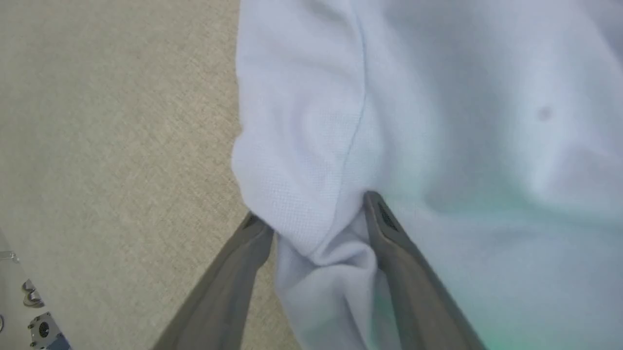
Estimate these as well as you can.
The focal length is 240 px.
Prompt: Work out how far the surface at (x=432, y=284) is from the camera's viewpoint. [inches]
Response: roughly 2.5 inches

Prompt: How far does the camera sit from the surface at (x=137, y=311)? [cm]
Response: roughly 12.7 centimetres

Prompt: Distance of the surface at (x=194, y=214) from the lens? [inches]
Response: roughly 4.8 inches

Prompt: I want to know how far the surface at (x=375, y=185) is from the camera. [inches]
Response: roughly 3.9 inches

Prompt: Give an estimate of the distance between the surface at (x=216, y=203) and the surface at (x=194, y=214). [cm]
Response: roughly 1.4 centimetres

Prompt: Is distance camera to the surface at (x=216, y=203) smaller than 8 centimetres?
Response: nope

